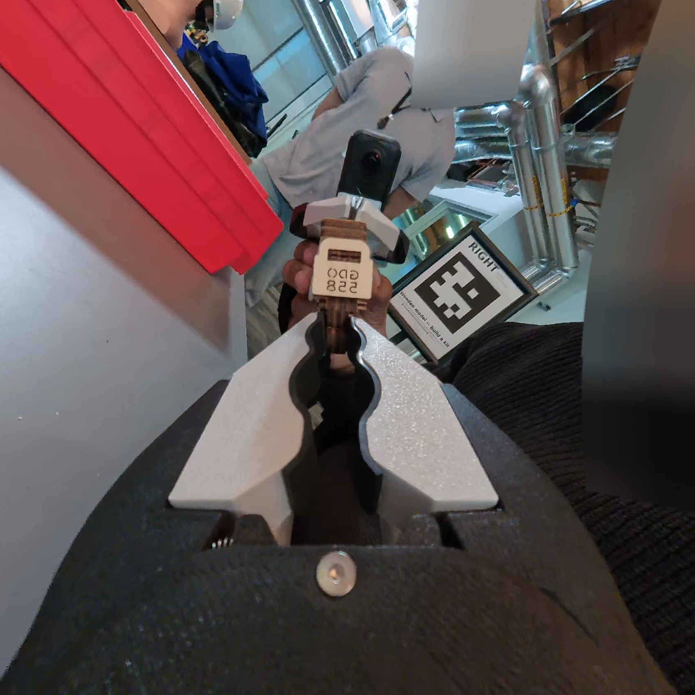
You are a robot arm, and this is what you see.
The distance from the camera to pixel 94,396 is 5.8 inches.
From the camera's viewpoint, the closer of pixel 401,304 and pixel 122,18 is pixel 122,18.
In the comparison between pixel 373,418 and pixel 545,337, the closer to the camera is pixel 373,418.
